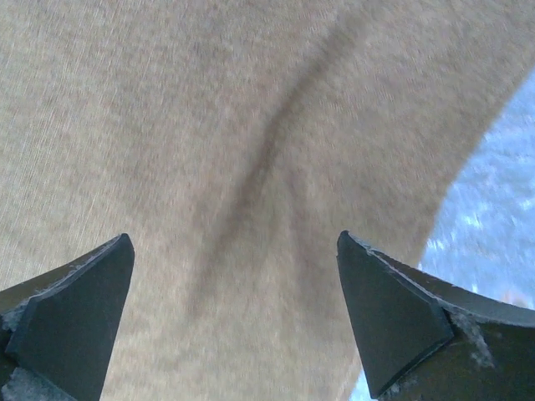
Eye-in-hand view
[INFO] hand lateral shift for the cloth seen at (228,129) (cm): left 0.4
[INFO] range to the cloth seen at (228,129) (cm): 19.7
